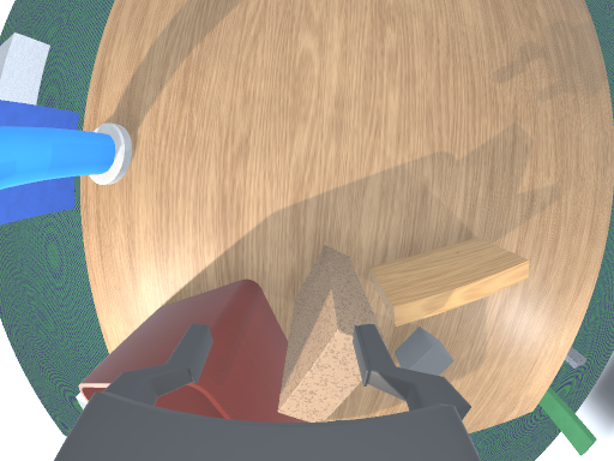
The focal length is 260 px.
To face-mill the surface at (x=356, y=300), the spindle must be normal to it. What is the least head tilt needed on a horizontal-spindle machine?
0 degrees
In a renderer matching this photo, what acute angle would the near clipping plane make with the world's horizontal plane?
12 degrees
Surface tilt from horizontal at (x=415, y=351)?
90 degrees
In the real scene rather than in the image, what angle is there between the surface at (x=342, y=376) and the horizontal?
0 degrees
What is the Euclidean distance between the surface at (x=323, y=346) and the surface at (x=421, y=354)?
226 mm
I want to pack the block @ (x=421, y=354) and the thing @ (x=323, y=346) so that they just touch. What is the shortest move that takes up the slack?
138 mm
